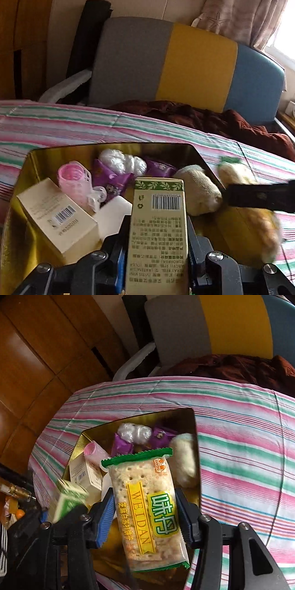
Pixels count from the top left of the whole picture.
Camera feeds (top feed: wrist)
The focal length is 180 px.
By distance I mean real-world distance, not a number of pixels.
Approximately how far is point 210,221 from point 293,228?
213 mm

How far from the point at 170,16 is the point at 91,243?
1242 mm

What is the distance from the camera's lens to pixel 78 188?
19.4cm

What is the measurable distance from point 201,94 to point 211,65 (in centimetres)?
17.5

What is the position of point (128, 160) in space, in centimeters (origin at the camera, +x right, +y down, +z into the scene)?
(-2.9, 2.0, 27.4)

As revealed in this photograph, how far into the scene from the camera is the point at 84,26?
0.87m

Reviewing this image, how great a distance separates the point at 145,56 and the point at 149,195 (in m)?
0.92

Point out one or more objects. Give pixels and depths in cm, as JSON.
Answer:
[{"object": "cream carton", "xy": [58, 217], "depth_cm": 15.7}, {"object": "barcode", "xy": [159, 200], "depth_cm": 10.4}, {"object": "gold tin", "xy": [109, 146], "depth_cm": 28.2}, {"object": "pink roller", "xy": [74, 180], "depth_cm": 19.4}, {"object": "dark red blanket", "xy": [216, 119], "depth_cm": 80.5}, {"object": "pale sock", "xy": [201, 187], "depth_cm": 23.7}]

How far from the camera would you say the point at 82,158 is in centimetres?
27.6

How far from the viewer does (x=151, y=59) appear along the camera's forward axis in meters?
0.88

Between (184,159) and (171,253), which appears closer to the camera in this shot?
(171,253)

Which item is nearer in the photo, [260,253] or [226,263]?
[226,263]

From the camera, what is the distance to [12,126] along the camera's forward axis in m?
0.37

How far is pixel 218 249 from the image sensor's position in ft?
0.66

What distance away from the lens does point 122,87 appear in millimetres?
944

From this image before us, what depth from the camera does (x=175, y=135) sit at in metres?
0.44

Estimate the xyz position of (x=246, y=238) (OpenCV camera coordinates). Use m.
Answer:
(0.119, 0.104, 0.174)

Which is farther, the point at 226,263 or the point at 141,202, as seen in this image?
the point at 141,202
